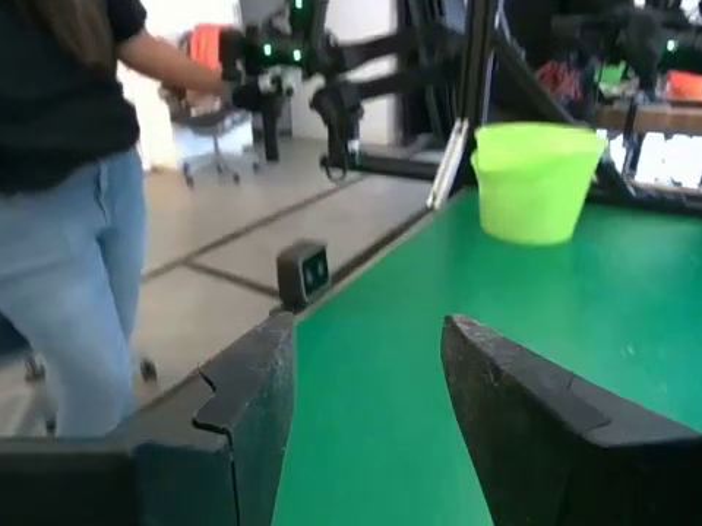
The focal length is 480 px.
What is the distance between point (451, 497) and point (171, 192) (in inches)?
146.27

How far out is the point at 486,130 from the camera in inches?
23.67

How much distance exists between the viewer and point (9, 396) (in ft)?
4.575

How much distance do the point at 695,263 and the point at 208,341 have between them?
1.635 meters

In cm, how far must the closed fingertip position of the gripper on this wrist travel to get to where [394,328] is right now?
29.1

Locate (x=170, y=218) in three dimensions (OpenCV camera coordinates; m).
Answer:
(-1.202, -0.297, 3.126)

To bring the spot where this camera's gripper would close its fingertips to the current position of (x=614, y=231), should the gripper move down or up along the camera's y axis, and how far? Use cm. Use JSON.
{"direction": "up", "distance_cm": 5.7}

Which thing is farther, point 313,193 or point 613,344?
point 313,193

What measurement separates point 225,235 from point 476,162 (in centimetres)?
244.1

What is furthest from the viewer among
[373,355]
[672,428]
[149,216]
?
[149,216]

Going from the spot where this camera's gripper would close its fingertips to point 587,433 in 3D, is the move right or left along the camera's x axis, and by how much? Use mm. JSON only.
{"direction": "right", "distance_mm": 22}

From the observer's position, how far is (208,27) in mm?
4039

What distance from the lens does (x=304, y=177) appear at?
3899 millimetres

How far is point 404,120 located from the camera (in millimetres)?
4869

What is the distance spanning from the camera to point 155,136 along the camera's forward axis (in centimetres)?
413.6

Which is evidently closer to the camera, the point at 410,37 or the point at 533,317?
the point at 533,317

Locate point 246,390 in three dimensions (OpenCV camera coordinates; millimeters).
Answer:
(-15, 19, 69)

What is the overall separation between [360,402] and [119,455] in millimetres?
293

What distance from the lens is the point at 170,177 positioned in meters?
3.968

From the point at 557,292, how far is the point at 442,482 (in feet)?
0.850

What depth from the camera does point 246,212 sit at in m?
3.209

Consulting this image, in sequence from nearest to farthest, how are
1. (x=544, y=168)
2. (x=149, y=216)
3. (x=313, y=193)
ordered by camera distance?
(x=544, y=168)
(x=149, y=216)
(x=313, y=193)

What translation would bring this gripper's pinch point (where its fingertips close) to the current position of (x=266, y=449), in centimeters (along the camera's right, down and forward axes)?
(-2.1, 1.3, -3.1)

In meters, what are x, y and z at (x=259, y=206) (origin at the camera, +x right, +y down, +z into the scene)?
(-0.644, -0.396, 3.332)

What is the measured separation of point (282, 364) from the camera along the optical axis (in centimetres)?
8.7

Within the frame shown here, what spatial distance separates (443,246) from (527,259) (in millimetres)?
91
